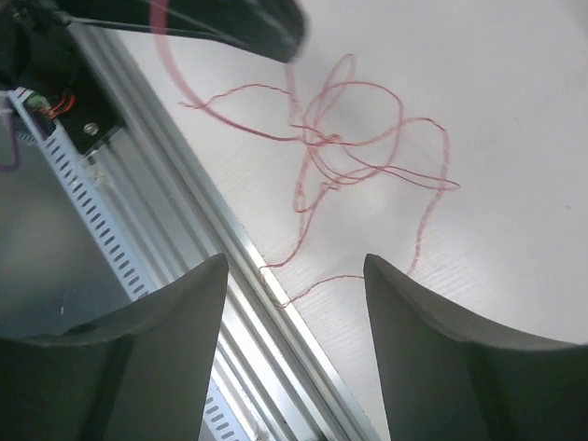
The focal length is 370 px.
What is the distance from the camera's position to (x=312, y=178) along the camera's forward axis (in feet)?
1.196

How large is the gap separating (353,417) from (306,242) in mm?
185

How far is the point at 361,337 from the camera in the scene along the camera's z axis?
35.8cm

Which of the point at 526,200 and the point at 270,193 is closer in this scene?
the point at 526,200

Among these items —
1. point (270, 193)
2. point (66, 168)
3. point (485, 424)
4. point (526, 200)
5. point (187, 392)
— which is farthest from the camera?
point (66, 168)

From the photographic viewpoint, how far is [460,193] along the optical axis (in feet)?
1.080

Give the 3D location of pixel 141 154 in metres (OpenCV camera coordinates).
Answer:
(-0.174, -0.075, 0.415)

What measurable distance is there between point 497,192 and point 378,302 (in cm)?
25.1

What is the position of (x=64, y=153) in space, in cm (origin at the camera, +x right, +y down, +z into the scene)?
(-27.9, -8.2, 44.2)

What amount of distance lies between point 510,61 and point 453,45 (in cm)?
5.0

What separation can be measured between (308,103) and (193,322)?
0.978 feet

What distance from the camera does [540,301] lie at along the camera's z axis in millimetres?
315

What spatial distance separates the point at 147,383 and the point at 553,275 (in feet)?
1.147

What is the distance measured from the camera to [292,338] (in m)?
0.380

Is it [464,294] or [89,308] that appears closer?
[464,294]

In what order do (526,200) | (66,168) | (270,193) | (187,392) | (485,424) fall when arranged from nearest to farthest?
1. (485,424)
2. (187,392)
3. (526,200)
4. (270,193)
5. (66,168)

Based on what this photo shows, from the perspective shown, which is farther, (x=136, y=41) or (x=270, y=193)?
(x=136, y=41)

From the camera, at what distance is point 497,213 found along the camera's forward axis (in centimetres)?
32.2

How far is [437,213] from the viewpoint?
1.099ft

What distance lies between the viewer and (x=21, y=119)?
460 millimetres

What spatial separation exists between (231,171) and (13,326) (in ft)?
1.213

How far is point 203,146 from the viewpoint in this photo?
0.394 meters

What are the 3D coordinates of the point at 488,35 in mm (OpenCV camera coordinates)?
(171, -162, 319)
